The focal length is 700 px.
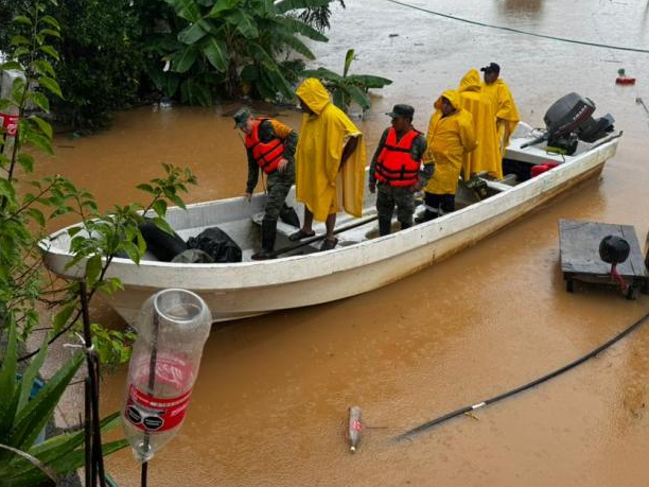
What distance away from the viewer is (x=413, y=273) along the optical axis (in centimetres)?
657

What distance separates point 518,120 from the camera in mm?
8136

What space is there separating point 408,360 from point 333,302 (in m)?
0.91

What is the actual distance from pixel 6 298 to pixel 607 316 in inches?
198

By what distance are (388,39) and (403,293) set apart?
12.3 meters

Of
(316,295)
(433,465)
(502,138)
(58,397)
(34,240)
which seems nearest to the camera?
(58,397)

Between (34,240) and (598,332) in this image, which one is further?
(598,332)

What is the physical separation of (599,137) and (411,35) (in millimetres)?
9825

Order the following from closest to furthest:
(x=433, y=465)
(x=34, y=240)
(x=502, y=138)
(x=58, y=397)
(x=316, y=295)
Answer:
(x=58, y=397) < (x=34, y=240) < (x=433, y=465) < (x=316, y=295) < (x=502, y=138)

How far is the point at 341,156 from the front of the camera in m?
5.99

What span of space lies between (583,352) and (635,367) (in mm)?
388

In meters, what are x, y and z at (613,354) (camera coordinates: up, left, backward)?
(-0.89, -2.32, -5.72)

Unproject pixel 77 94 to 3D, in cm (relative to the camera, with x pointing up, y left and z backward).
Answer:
(208, 346, -973)

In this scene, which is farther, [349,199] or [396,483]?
[349,199]

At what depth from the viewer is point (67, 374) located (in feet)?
8.23

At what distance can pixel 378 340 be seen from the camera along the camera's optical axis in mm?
5765

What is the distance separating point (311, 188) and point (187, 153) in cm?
419

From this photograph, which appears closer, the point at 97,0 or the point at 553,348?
the point at 553,348

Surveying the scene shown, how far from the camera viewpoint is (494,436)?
15.6ft

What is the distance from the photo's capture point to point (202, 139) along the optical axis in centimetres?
1028

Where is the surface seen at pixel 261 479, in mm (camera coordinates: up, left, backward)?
(-1454, 391, -4326)

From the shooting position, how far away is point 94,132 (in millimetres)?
10261

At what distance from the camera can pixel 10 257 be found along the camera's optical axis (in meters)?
2.47
